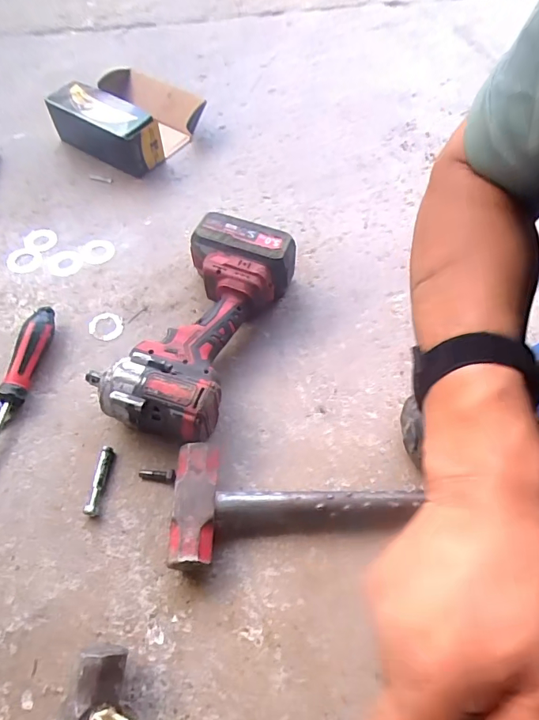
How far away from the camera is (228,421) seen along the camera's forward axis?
49.1 centimetres

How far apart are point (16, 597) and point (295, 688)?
0.251 m

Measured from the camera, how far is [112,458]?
0.464 meters

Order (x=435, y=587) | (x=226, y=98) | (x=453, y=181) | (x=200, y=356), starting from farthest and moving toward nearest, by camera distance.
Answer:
1. (x=226, y=98)
2. (x=200, y=356)
3. (x=453, y=181)
4. (x=435, y=587)

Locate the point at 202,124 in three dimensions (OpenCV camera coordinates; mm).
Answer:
(-111, -389, 755)

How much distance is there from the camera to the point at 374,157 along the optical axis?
73.3cm

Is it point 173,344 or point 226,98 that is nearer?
point 173,344

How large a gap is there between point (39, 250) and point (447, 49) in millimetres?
938

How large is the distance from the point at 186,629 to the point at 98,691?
8.1cm

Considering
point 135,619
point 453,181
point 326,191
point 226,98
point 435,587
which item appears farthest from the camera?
point 226,98

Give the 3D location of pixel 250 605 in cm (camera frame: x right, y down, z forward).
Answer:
(-1.7, 21.7, 40.2)

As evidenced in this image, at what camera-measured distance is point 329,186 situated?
0.697 m

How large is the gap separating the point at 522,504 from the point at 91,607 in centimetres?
36.5

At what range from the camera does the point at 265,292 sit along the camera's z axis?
523mm

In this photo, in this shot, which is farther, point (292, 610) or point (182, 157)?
point (182, 157)

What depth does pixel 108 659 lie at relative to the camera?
1.119 ft

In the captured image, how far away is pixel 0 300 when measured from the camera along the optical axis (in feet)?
1.848

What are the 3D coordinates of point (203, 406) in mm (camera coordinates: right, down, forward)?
(-62, 43, 427)

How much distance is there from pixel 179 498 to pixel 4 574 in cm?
16.9

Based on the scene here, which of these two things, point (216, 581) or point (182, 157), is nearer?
point (216, 581)

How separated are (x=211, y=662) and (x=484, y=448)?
30.3 centimetres

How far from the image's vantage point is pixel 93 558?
41.8 cm

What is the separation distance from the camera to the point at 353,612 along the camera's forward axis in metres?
0.397
